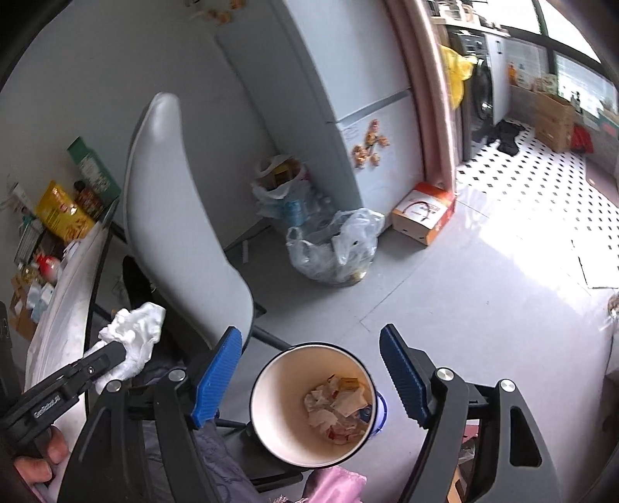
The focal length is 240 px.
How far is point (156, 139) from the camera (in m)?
0.233
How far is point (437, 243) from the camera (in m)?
0.910
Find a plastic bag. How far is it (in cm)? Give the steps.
Location: (336, 254)
Edge pixels: (289, 256), (377, 243)
Apparent size = sqrt((377 - 289)^2 + (256 - 243)^2) = 89 px
Physical size ≈ 33.6 cm
Depth = focal length * physical size / apparent size = 240 * 33.6 / 89 = 90.6 cm
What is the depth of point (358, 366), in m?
0.366
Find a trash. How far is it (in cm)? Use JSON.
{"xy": [336, 409], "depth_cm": 50.5}
